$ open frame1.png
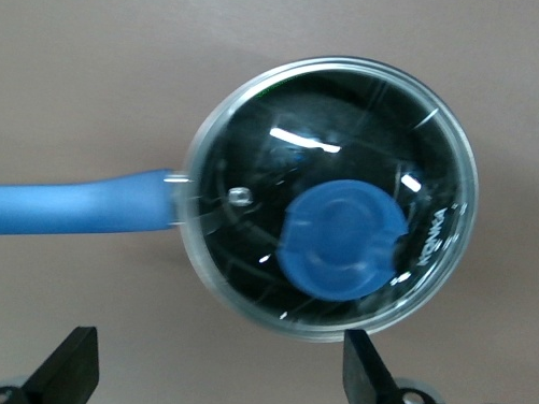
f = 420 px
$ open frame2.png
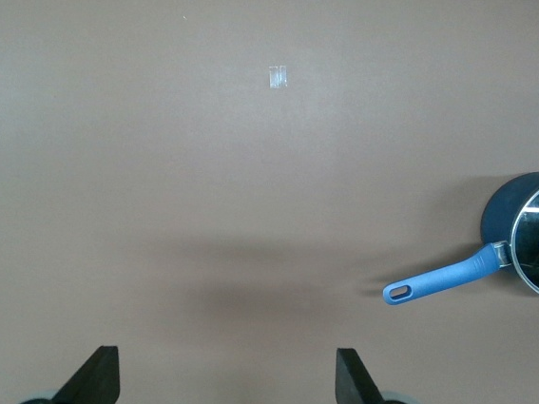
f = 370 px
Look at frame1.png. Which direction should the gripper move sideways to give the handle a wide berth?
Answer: right
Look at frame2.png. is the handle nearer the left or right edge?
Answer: right
